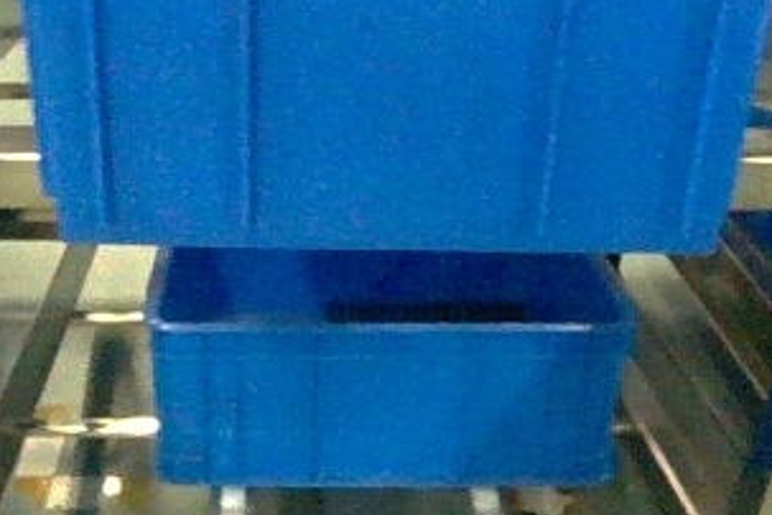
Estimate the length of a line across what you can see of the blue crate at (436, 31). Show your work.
Real span: about 31.7 cm
Edges: (29, 24), (762, 38)
Span in pixels = sqrt((762 - 29)^2 + (38 - 24)^2) = 733 px
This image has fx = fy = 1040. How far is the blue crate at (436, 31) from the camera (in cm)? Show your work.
Distance from the camera = focal length * real span / span in pixels = 1040 * 31.7 / 733 = 45.0 cm
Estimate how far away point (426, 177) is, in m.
0.468
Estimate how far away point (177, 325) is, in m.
0.864
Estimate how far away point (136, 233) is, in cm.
48.2
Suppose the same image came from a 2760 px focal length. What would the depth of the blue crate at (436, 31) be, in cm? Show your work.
Distance from the camera = focal length * real span / span in pixels = 2760 * 31.7 / 733 = 119.4 cm
